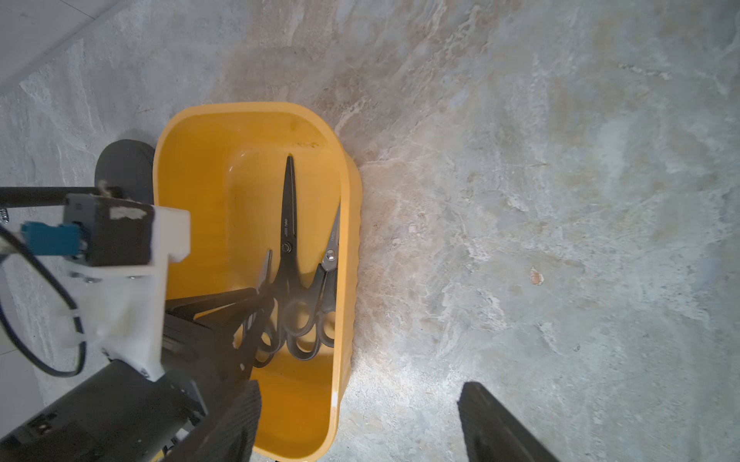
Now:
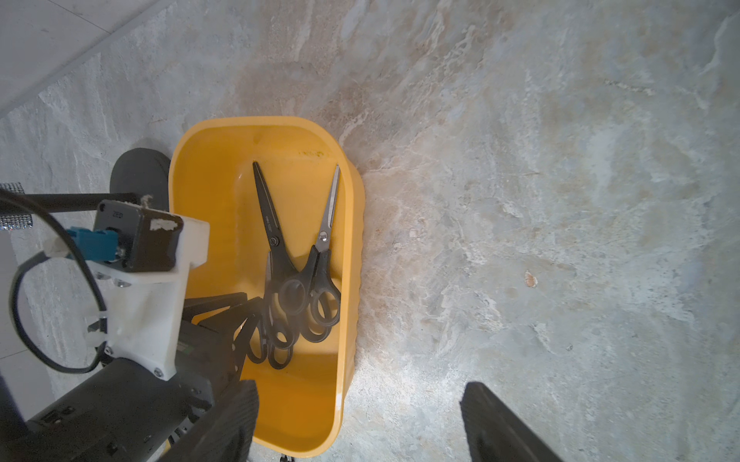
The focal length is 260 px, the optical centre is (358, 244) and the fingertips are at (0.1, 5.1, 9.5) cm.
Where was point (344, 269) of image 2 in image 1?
[340, 266]
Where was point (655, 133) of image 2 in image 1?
[671, 120]
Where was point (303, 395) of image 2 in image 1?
[298, 398]
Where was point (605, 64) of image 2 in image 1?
[619, 47]
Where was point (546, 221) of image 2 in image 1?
[553, 215]
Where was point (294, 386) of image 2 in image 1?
[288, 388]
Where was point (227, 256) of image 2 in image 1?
[218, 251]
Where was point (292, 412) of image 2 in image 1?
[285, 415]
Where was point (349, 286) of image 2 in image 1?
[345, 284]
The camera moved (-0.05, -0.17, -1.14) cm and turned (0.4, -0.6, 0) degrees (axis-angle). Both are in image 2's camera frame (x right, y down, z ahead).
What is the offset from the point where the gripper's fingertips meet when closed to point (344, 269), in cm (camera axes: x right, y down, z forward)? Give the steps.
Match in image 1: (340, 266)
Lens distortion: small
Corrected for the turn = (340, 266) rotated by (-0.4, 0.6, 0) degrees = (343, 268)
Parallax in x = 343 - 344 = -1 px, too small to triangulate
Depth ≈ 17.5 cm
Right of the camera = (x - centre x) × depth / focal length = (344 - 358) × 17.5 / 260 = -0.9 cm
Down from the camera = (y - centre y) × depth / focal length = (269 - 244) × 17.5 / 260 = 1.7 cm
Offset = (right, down, depth) - fingertips = (-0.9, 1.7, 17.5) - (0.1, 5.1, 9.5) = (-1.0, -3.4, 8.0) cm
Between the fingers? no
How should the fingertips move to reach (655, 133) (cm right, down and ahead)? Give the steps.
Match in image 1: (671, 120)
Lens distortion: small
Corrected for the turn = (671, 120) rotated by (-0.4, 0.6, 0) degrees = (677, 121)
Parallax in x = 677 - 655 = 22 px
Pixels from centre = 677 - 358 = 319 px
Depth = (focal length × move right - pixels from centre × move ahead) / parallax = (260 × (-0.05) - 319 × (-1.14)) / 22 = (-13 - (-363.66)) / 22 = 350.66 / 22 = 15.9 cm
Right of the camera ≈ 18.1 cm
Down from the camera ≈ -6.4 cm
Offset = (right, down, depth) - fingertips = (18.1, -6.4, 15.9) - (0.1, 5.1, 9.5) = (18.0, -11.5, 6.4) cm
Between the fingers? no
